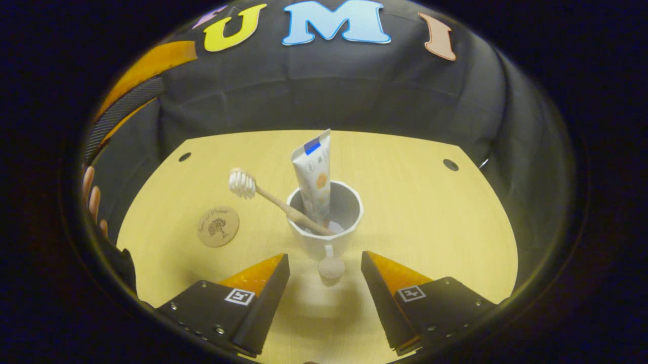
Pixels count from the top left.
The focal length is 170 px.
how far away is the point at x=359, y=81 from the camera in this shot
53 cm

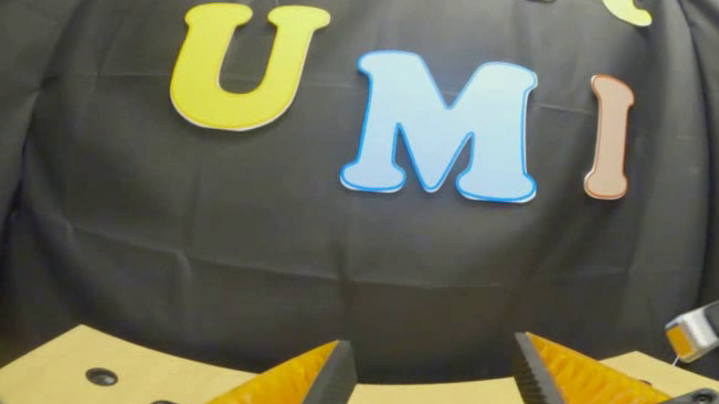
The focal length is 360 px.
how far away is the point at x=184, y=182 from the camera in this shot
70 cm

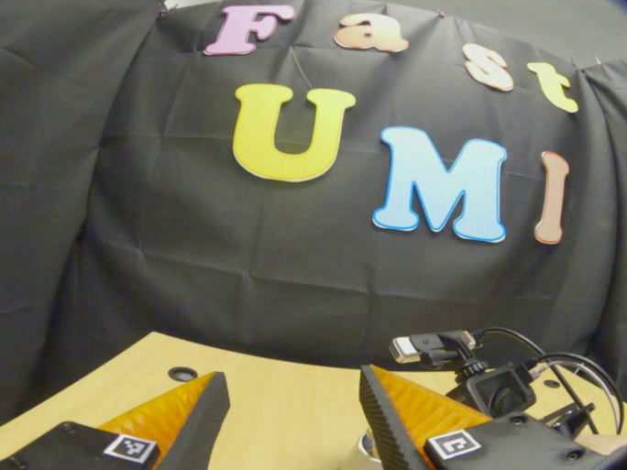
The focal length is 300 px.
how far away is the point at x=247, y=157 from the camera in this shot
83 cm

